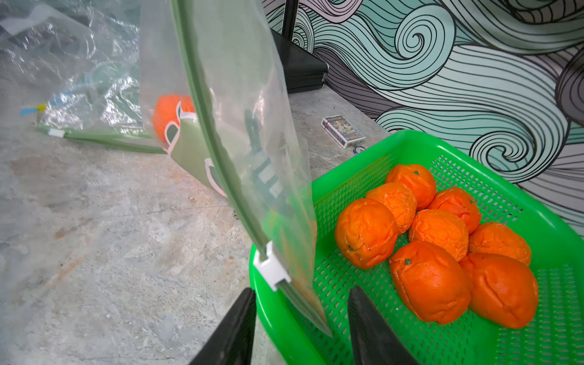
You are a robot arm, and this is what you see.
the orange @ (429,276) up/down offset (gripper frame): down: 3.5 inches
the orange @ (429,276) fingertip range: 7.2 inches
